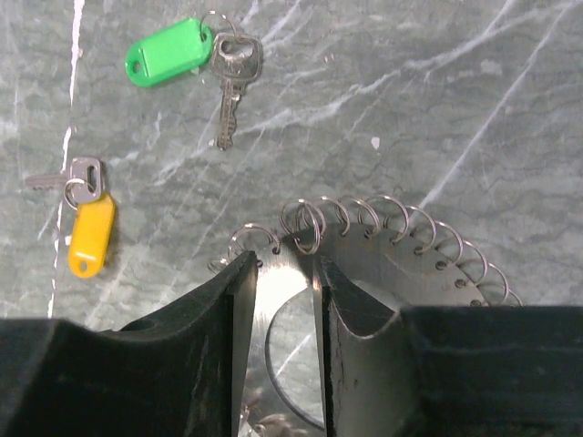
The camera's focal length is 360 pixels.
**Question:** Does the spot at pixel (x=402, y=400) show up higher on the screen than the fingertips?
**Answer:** No.

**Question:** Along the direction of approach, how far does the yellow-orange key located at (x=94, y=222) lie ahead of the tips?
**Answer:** Estimated 3.7 centimeters.

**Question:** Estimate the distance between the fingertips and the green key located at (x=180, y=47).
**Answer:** Around 11.1 centimeters, I'd say.

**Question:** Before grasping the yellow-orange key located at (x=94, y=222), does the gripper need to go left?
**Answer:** Yes

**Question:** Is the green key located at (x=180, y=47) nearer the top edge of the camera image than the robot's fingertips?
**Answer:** Yes.

